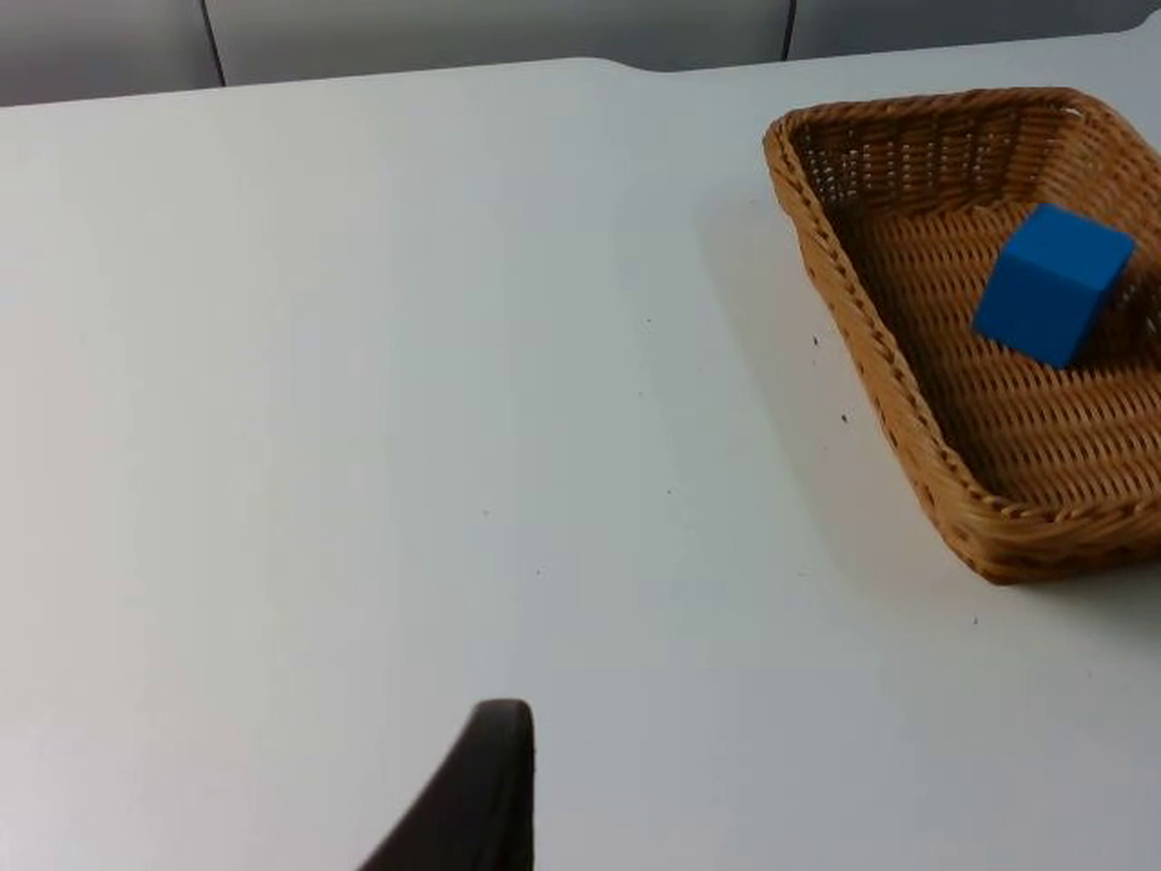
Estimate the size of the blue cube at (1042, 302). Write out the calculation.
Actual span ≈ 6.9 cm
Edges: (1021, 350), (1082, 216)
Span in pixels = √((1082 − 1021)² + (350 − 216)²) = 147 px
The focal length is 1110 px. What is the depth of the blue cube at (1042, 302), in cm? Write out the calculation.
Distance = focal length × actual span / span in pixels = 1110 × 6.9 / 147 = 52.1 cm
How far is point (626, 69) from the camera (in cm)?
75.6
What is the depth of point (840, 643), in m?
0.460
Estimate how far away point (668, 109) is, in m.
0.724
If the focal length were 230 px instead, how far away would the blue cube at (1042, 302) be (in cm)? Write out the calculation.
Distance = focal length × actual span / span in pixels = 230 × 6.9 / 147 = 10.8 cm
